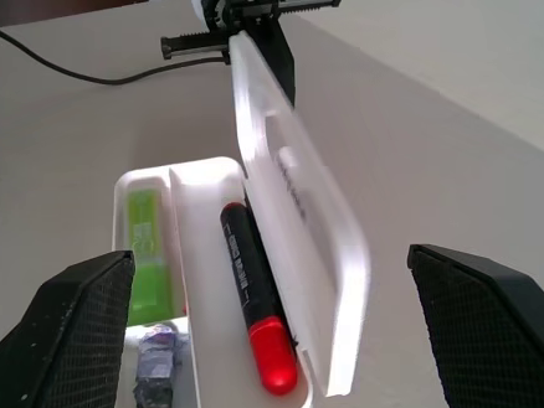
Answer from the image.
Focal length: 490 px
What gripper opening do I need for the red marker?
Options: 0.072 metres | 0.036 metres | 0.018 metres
0.018 metres
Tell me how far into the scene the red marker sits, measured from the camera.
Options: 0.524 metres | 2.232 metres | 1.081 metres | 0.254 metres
0.254 metres
